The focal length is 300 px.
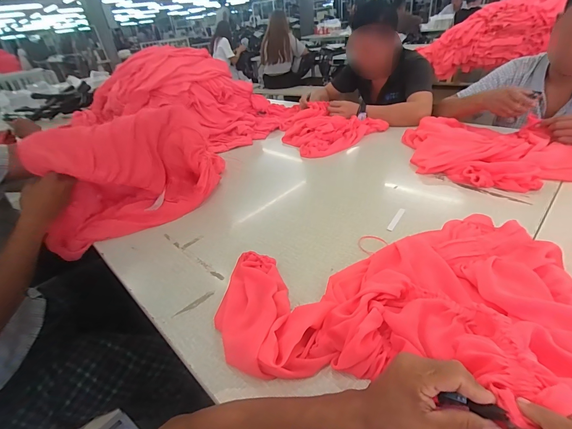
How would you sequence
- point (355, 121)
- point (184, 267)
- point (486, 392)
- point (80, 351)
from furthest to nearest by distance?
1. point (355, 121)
2. point (80, 351)
3. point (184, 267)
4. point (486, 392)

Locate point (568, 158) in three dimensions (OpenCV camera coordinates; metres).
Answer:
(0.689, -0.136, 0.731)

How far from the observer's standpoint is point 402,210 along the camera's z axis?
2.311ft

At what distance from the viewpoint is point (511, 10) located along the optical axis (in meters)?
1.772

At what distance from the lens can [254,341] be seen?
16.82 inches

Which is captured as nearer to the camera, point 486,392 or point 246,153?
point 486,392

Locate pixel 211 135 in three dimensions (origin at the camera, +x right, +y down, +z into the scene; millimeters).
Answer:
(-290, -310, 1174)

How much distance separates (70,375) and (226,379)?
45.7cm

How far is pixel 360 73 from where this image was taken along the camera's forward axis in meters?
1.220

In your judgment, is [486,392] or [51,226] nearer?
[486,392]

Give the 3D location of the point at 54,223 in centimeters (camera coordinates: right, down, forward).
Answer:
(-50.8, 1.9, 65.8)

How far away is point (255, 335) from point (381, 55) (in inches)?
46.84

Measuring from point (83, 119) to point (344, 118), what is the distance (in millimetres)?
925

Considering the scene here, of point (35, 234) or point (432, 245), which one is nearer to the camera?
point (432, 245)

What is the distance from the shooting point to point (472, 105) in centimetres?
95.0

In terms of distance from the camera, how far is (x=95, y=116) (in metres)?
1.108

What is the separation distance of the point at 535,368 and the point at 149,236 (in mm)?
705

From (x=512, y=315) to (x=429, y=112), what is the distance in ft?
2.790

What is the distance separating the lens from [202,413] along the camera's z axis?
33.5cm

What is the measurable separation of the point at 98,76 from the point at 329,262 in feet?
7.901

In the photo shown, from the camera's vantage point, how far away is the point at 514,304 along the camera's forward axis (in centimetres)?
43.7

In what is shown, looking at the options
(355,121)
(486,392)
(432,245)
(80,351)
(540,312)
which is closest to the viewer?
(486,392)

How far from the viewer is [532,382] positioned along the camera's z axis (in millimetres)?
270
